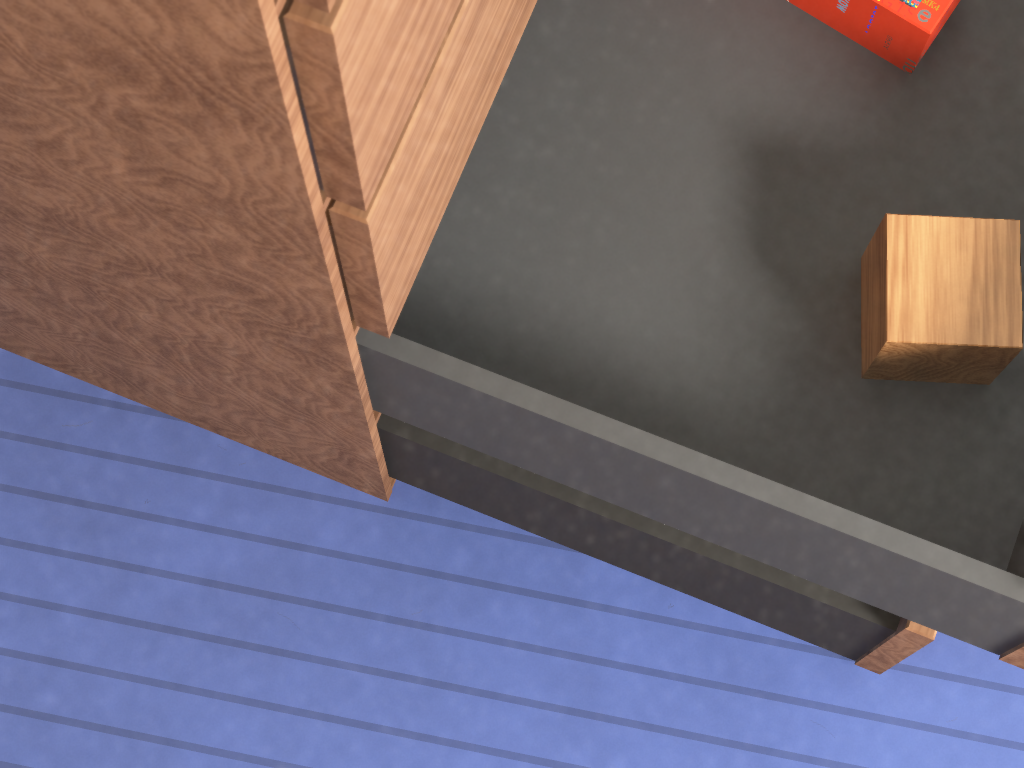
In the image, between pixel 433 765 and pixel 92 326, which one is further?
pixel 433 765

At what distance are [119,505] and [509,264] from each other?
229 millimetres

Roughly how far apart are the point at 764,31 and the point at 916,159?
8.3cm

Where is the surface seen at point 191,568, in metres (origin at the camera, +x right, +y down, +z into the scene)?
(-0.145, 0.083, 0.854)

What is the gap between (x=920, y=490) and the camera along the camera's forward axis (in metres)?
0.738

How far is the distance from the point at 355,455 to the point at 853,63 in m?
0.264

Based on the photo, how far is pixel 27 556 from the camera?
85.5 cm

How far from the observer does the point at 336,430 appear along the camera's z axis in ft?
2.496

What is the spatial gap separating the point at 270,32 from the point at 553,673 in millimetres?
485

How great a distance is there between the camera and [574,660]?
2.770 ft

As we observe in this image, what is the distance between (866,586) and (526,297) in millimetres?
176

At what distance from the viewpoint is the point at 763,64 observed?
78.6 cm

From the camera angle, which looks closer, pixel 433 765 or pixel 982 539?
pixel 982 539

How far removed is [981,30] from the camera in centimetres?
79.1

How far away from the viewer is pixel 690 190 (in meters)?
0.771

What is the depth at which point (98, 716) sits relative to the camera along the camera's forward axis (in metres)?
0.836

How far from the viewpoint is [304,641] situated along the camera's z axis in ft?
2.774

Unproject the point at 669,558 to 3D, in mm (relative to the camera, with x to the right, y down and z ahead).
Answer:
(66, 73, 791)

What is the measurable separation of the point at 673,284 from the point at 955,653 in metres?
0.226

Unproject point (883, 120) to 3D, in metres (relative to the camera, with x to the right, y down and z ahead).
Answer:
(0.153, -0.108, 0.780)
